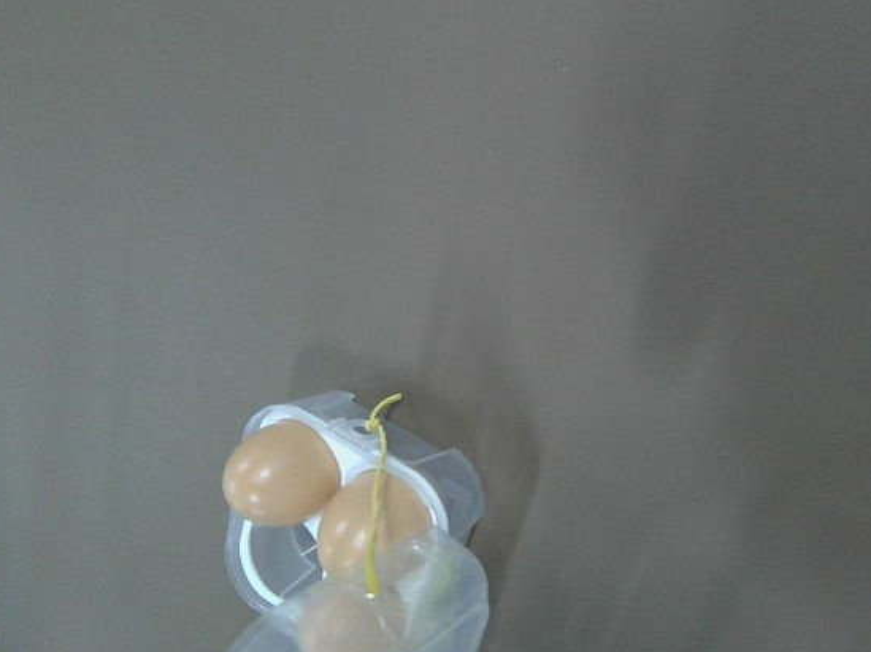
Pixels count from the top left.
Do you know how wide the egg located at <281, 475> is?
Roughly 44mm.
